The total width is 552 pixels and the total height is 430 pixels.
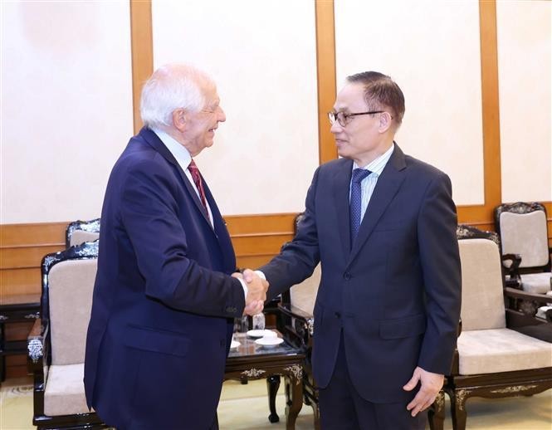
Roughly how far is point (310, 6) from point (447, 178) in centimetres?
404

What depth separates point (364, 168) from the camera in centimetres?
205

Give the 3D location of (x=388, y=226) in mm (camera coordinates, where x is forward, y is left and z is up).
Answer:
(1907, -337, -34)

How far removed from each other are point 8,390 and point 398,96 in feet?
12.6

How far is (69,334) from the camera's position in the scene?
3459mm

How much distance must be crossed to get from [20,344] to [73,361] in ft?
5.12

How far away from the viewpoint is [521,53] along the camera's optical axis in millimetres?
6281

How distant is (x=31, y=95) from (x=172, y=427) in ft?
13.2

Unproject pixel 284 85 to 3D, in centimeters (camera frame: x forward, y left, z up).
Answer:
(560, -7, 114)

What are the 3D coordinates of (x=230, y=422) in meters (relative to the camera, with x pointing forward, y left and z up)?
(3.80, 0.27, -1.25)

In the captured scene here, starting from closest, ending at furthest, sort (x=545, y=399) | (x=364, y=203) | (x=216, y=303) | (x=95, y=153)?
(x=216, y=303)
(x=364, y=203)
(x=545, y=399)
(x=95, y=153)

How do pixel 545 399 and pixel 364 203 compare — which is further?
pixel 545 399

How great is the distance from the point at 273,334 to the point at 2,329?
85.6 inches

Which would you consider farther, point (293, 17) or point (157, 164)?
point (293, 17)

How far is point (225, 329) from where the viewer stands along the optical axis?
187cm

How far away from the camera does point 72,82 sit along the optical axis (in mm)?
5145

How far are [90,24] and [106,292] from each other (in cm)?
398

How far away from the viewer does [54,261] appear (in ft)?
11.7

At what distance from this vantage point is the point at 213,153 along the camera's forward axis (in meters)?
5.45

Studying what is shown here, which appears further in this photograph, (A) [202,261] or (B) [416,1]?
(B) [416,1]

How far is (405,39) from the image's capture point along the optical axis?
19.5 ft

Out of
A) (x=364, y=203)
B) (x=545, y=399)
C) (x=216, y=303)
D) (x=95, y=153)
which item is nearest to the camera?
(x=216, y=303)

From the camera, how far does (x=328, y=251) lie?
2014 millimetres
